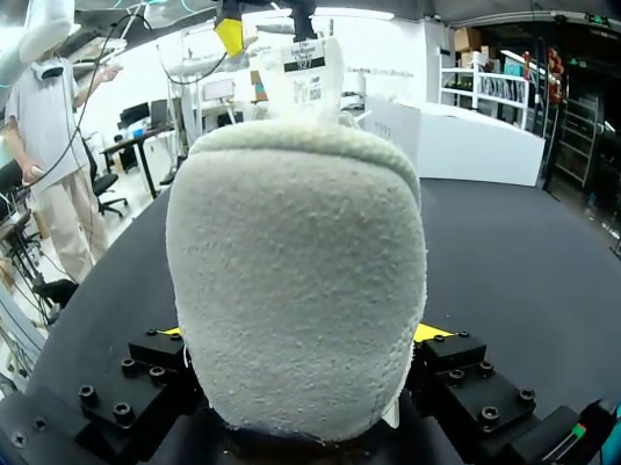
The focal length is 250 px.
closer one (the spot at pixel column 189, row 42, the spot at pixel column 410, row 38):
the spot at pixel column 189, row 42
the spot at pixel column 356, row 56/the spot at pixel column 463, row 274 closer to camera:
the spot at pixel column 463, row 274
3D dist the spot at pixel column 157, row 229 to the spot at pixel column 189, row 42:
190.1 cm
dist the spot at pixel column 237, row 326 to the spot at pixel column 305, row 216:
3.1 cm
the spot at pixel column 237, row 326 distance from viewpoint:
5.4 cm
the spot at pixel column 305, row 216 distance to camera:
4.9 cm
range to the spot at pixel column 157, row 229:
24.7 cm
